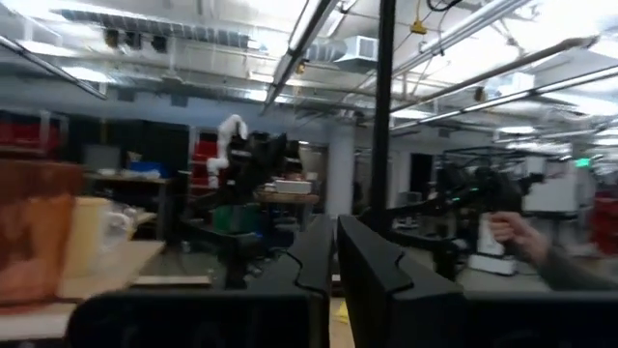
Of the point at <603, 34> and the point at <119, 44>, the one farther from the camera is the point at <119, 44>.
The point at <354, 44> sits 371 cm from the camera.
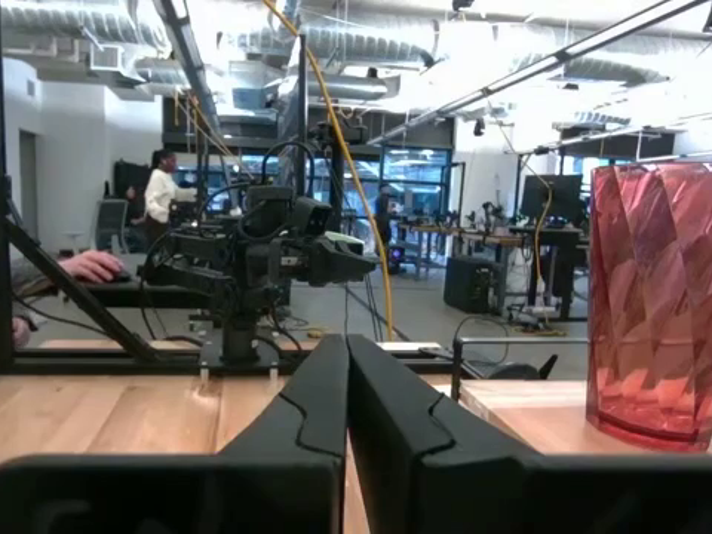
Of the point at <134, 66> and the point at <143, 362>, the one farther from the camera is the point at <134, 66>.
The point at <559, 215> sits 501 cm from the camera.
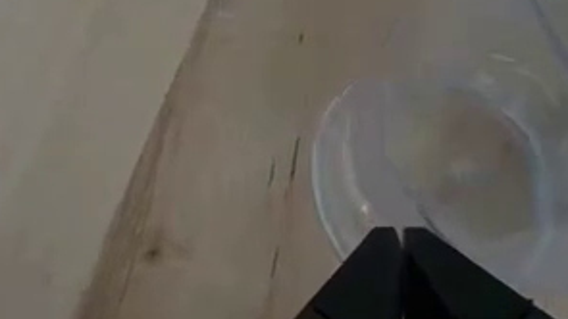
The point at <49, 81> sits 14 cm from the camera.
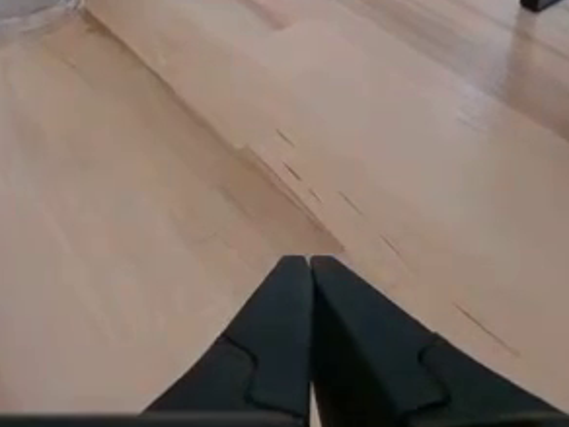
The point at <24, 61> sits 34 cm from the camera.
